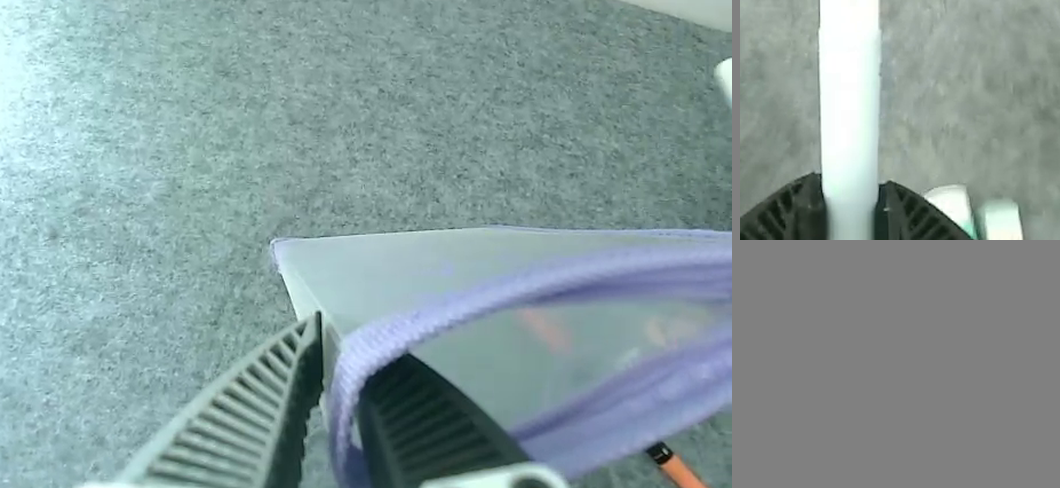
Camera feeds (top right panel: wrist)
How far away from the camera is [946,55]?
0.24 metres

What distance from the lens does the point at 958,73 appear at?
23.8cm

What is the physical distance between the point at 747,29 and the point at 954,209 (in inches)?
4.67

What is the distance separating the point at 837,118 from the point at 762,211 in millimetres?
26

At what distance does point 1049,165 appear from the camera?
248 mm

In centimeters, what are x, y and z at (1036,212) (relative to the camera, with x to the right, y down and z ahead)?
(6.4, 4.4, 25.0)

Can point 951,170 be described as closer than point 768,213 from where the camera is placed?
No

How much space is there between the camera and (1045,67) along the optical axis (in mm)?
242

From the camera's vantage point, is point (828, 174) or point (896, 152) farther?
point (896, 152)

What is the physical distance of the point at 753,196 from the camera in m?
0.23

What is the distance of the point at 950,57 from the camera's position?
236mm

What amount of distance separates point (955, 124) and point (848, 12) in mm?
140

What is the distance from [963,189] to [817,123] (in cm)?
7.4

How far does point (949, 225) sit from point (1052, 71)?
0.15 metres

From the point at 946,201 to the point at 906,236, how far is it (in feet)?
0.40

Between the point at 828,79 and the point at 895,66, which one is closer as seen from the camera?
the point at 828,79

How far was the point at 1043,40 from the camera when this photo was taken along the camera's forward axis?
0.790ft

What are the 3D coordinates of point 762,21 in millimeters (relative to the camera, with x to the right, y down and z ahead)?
(-59, -43, 224)

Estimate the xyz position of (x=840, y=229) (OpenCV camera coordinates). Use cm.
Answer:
(-1.4, 2.6, 12.4)

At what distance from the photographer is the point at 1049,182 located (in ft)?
0.82

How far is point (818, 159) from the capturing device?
234 millimetres
